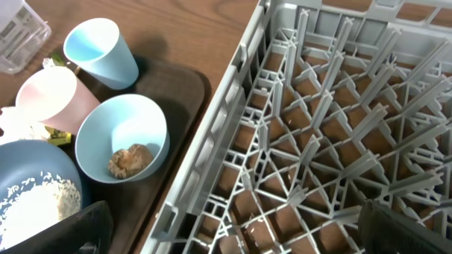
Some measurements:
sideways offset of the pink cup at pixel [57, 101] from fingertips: left by 8.9 inches
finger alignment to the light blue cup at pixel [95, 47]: left by 8.3 inches, up by 1.5 inches
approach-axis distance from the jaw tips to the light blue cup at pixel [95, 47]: 11.9 inches
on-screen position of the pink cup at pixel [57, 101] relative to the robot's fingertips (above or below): above
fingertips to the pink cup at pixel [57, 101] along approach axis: 8.5 inches
